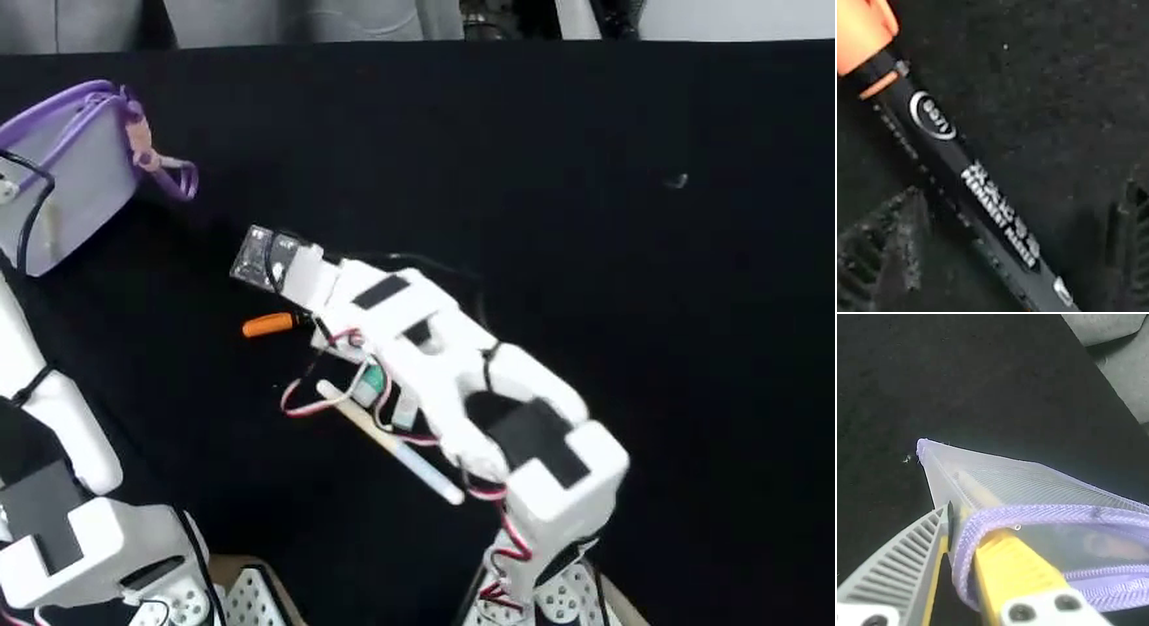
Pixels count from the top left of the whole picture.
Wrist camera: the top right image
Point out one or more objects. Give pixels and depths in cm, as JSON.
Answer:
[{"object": "orange marker", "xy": [949, 152], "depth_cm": 11.6}]

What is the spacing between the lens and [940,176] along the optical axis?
0.12 metres

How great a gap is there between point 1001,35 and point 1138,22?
33 mm

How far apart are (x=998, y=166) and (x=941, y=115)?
2.2cm

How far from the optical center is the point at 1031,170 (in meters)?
0.14

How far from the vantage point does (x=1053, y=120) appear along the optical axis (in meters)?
0.14

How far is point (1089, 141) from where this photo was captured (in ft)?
0.46

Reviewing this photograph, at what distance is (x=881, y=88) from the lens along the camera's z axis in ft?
0.37

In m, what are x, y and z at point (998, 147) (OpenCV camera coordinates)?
(0.001, -0.002, 0.134)

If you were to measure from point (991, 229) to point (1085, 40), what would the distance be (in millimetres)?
49

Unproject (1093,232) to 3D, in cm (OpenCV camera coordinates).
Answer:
(2.3, 1.8, 14.2)

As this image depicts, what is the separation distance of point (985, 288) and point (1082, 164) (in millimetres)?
36

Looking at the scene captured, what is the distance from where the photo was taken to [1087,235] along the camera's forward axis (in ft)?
0.47

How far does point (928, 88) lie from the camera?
128 mm

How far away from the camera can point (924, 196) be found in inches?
5.05
